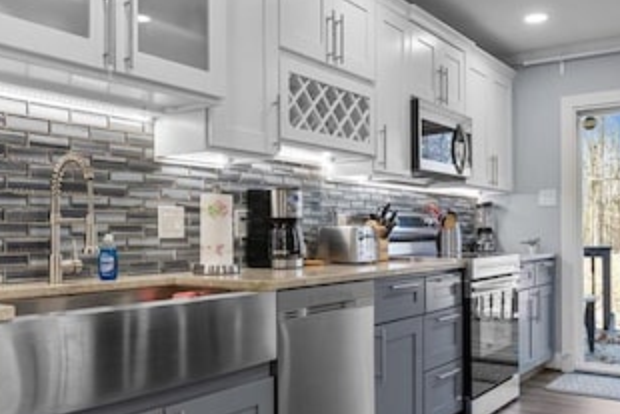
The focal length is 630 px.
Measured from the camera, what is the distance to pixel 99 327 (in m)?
1.60

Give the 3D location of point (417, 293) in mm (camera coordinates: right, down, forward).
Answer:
(525, 423, 3030)

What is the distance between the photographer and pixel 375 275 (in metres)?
2.67

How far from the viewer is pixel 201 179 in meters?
2.85

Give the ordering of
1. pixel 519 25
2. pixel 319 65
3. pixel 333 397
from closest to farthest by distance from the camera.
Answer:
pixel 333 397
pixel 319 65
pixel 519 25

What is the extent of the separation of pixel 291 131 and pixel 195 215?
0.56m

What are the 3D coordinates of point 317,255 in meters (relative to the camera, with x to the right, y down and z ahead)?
(0.04, 0.27, 3.42)

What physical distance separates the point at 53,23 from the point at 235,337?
3.49 feet

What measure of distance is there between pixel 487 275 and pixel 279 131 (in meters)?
1.63

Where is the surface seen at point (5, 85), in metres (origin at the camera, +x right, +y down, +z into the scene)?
(-0.93, -0.37, 2.02)

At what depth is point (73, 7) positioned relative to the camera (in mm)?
1925

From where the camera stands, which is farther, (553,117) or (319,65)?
(553,117)

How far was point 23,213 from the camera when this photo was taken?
2168 mm

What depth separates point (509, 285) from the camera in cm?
390

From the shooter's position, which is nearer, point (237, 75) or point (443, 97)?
point (237, 75)

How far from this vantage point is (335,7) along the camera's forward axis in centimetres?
311

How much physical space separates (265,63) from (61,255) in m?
1.13

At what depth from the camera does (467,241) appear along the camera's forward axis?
16.4 feet

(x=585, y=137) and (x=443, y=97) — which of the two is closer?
(x=443, y=97)

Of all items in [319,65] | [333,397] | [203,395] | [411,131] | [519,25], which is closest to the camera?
[203,395]

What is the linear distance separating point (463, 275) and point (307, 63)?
1.43 meters

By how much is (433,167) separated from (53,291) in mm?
2450

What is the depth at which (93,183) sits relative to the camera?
2378 mm
